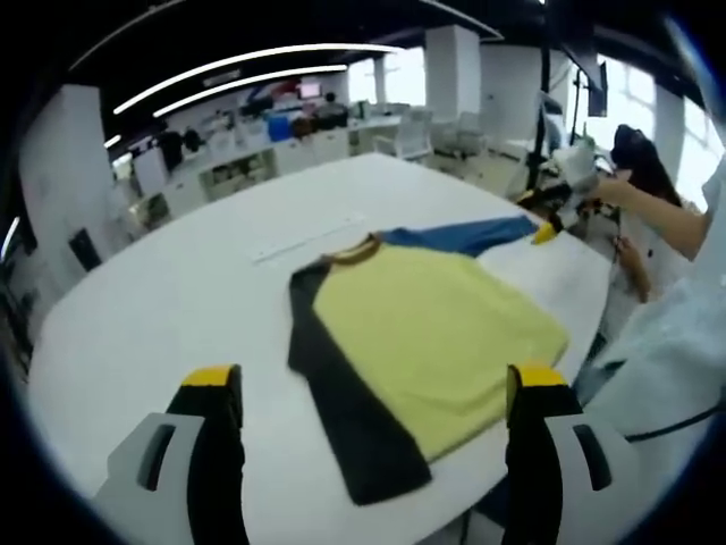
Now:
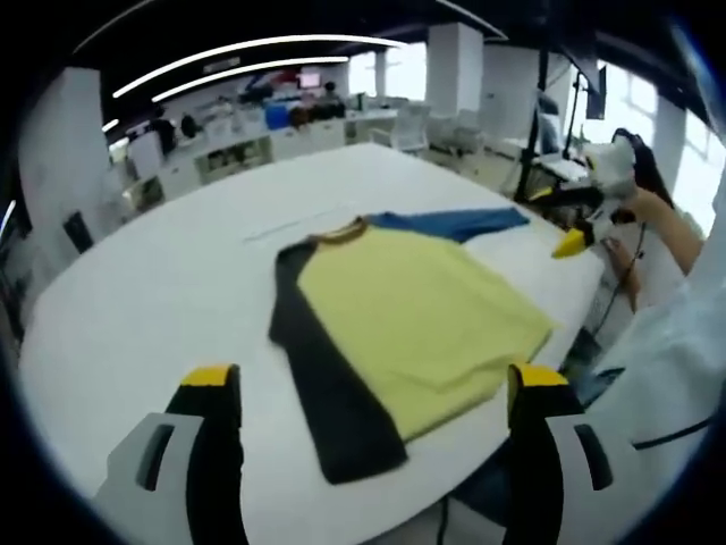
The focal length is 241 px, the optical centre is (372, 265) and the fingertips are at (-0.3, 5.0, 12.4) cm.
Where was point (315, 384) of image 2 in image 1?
[338, 410]
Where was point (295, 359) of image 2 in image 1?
[315, 386]
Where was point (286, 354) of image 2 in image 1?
[307, 383]
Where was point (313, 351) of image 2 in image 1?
[331, 373]
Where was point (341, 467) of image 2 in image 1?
[367, 489]
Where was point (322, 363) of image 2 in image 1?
[341, 386]
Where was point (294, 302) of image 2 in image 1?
[310, 326]
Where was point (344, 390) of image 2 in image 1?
[366, 414]
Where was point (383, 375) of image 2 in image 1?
[404, 397]
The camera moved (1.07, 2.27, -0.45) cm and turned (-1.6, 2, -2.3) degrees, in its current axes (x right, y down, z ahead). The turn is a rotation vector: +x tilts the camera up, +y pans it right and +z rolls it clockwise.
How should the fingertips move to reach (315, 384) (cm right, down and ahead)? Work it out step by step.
Match in image 1: (338, 410)
Lens distortion: too large to triangulate
Depth by eye ≈ 24.7 cm
Right of the camera ≈ -6.4 cm
Down from the camera ≈ 13.6 cm
From the fingertips = (right, down, depth) − fingertips = (-6.4, 13.6, 24.7) − (-0.3, 5.0, 12.4) = (-6.1, 8.6, 12.3) cm
Would the fingertips close on that exact spot? no
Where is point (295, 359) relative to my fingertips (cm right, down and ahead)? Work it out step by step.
Match in image 1: (315, 386)
Lens distortion: too large to triangulate
Depth by eye ≈ 26.8 cm
Right of the camera ≈ -9.4 cm
Down from the camera ≈ 11.4 cm
From the fingertips = (right, down, depth) − fingertips = (-9.4, 11.4, 26.8) − (-0.3, 5.0, 12.4) = (-9.1, 6.4, 14.4) cm
Would the fingertips close on that exact spot? no
